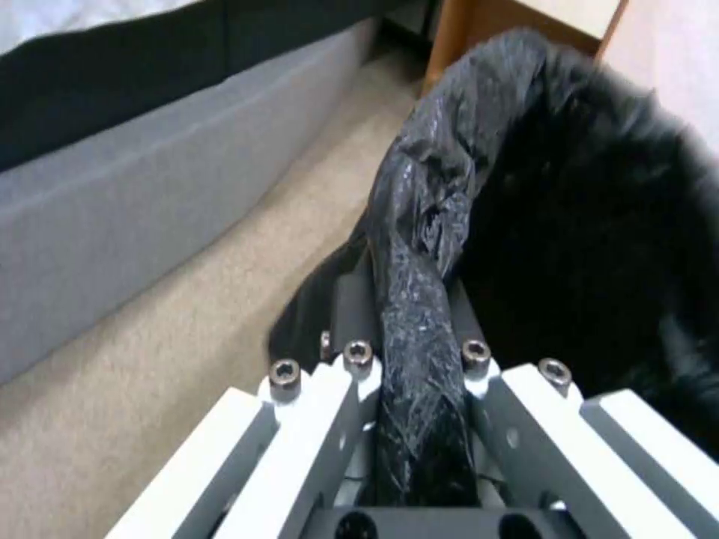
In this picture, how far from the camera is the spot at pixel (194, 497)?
Looks like 6.4 centimetres.
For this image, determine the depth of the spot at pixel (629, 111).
Close to 16.6 centimetres.
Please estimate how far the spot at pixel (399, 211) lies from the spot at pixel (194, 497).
8.3 centimetres or so.
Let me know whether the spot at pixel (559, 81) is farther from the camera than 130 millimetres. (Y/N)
Y.
